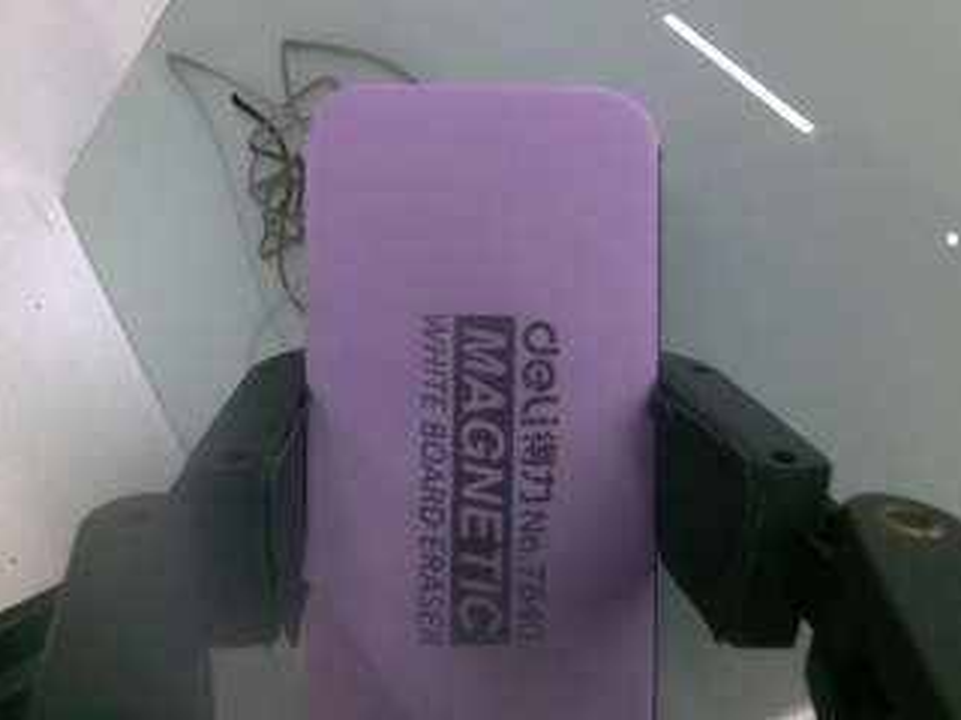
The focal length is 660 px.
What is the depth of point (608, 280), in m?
0.078
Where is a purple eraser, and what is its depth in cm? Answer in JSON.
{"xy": [482, 616], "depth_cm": 7.7}
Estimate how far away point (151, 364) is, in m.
0.185
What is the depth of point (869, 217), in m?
0.094
